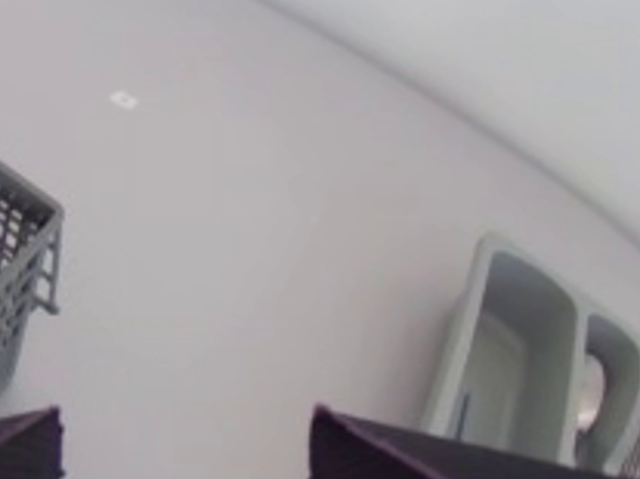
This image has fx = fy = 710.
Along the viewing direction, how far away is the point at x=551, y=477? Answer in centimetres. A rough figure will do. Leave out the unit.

8

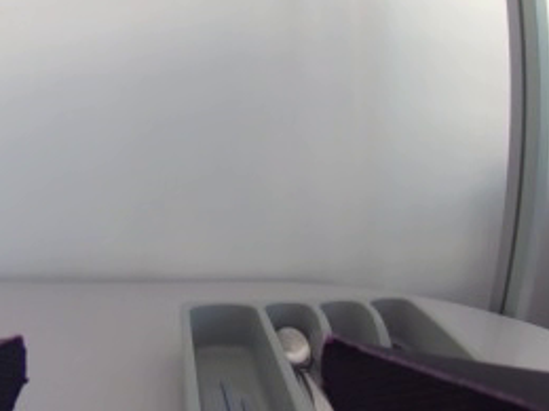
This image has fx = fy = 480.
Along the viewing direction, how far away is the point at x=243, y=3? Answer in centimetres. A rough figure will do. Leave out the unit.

76

